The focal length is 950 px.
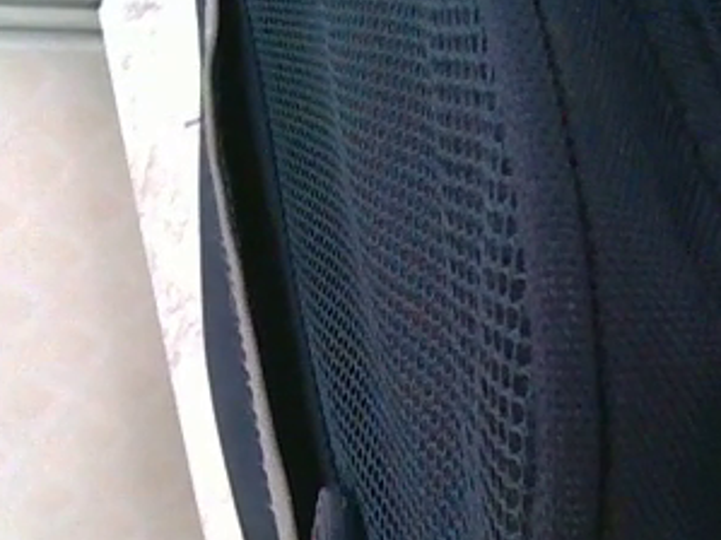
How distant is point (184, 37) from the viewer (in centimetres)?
54.6

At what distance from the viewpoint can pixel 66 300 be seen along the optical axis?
26.83 inches

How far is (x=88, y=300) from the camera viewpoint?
0.687 m

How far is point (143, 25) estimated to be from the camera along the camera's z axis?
611 millimetres

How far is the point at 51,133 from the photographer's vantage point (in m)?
0.705

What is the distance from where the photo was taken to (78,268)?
2.264ft

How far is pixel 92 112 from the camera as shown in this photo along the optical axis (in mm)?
721

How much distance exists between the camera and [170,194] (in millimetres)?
594

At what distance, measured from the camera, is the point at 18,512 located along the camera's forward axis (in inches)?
24.95
